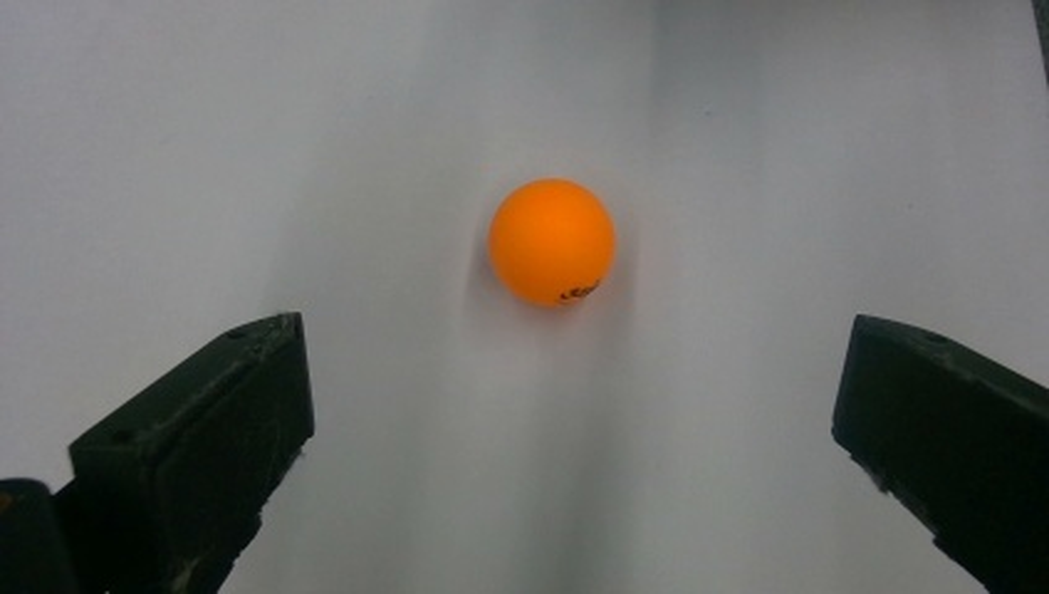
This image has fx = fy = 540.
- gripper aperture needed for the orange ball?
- From the image, the width of the orange ball is estimated at 3.8 cm.
